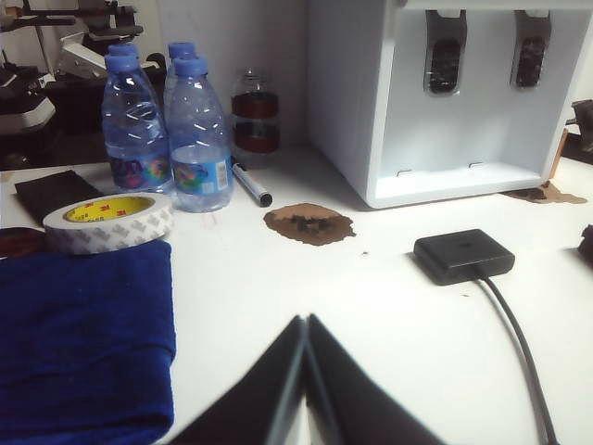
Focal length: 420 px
How far is it from the spot at (x=246, y=385) over to the blue cloth @ (x=84, y=344)?
[A] 774 millimeters
[B] 1334 millimeters
[C] 449 millimeters
[D] 261 millimeters
D
Taking 180 millimeters as the threshold, is the box @ (x=463, y=255) beyond it from the camera?
[A] No
[B] Yes
B
Report the depth value at the blue cloth @ (x=84, y=344).
[A] 619 millimeters
[B] 282 millimeters
[C] 128 millimeters
B
Give me the depth of the tape roll @ (x=107, y=222).
[A] 920 millimeters
[B] 573 millimeters
[C] 357 millimeters
C
